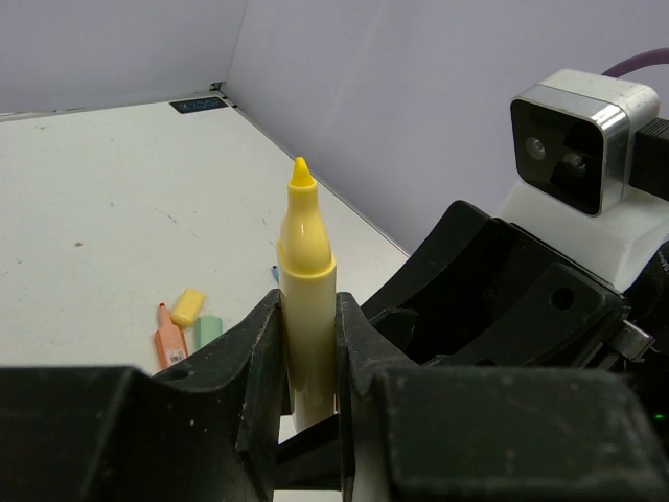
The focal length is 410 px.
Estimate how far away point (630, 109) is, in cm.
12.5
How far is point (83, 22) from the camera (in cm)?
54.1
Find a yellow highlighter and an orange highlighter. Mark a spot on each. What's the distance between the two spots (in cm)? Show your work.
Yellow highlighter: at (184, 314), depth ~ 41.8 cm
Orange highlighter: at (170, 340), depth ~ 39.8 cm
Gap in the image plane ~ 2.3 cm
Depth gap = 41.8 - 39.8 = 2.0 cm
Distance = sqrt(gap in the image plane**2 + depth gap**2) = sqrt(2.3**2 + 2.0**2) = 3.0 cm
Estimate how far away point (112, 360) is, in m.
0.375
